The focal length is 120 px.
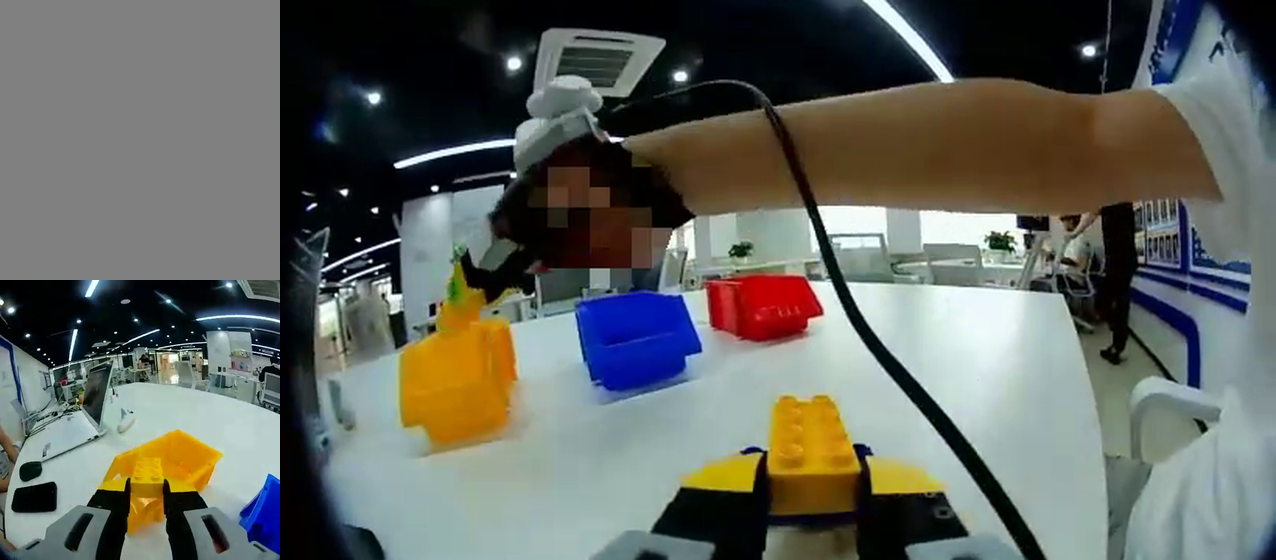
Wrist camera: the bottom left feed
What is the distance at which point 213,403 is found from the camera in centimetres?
57.8

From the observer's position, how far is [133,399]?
31.34 inches

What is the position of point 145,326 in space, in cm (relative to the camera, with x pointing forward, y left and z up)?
(344.2, -14.6, 330.0)

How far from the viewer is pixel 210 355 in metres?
3.717

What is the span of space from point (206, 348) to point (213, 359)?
0.557m

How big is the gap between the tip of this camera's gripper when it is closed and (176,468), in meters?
0.141

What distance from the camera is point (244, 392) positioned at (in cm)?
196.8

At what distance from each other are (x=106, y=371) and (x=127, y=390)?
27.81 inches

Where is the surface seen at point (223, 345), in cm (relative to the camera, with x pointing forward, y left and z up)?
(311.8, -299.7, 276.5)

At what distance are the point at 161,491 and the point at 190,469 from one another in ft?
0.486

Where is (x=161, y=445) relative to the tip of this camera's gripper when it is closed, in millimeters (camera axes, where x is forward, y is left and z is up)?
(104, -24, 8)

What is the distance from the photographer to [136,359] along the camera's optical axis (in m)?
4.893

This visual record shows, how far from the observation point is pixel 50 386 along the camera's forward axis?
4801 mm

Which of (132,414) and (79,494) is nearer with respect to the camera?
(79,494)

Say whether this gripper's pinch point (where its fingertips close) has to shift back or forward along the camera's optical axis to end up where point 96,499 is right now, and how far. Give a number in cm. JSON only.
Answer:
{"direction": "back", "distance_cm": 6.3}

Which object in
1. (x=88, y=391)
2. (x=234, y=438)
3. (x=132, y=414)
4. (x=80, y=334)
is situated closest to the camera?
(x=234, y=438)

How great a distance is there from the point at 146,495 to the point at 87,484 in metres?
0.193

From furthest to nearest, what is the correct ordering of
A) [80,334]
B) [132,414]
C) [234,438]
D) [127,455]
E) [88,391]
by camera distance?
[80,334] > [88,391] > [132,414] > [234,438] > [127,455]

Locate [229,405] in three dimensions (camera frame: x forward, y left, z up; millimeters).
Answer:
(543, -490, 84)

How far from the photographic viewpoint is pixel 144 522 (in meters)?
0.143

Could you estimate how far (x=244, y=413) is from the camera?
17.07 inches

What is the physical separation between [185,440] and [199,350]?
5399mm

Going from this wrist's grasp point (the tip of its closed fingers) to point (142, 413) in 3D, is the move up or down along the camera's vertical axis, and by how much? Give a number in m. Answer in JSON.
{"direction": "up", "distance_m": 0.087}

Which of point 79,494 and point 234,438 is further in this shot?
point 234,438

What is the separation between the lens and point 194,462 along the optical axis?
0.210 m

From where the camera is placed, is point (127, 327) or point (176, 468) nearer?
point (176, 468)

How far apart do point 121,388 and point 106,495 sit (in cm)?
125.5
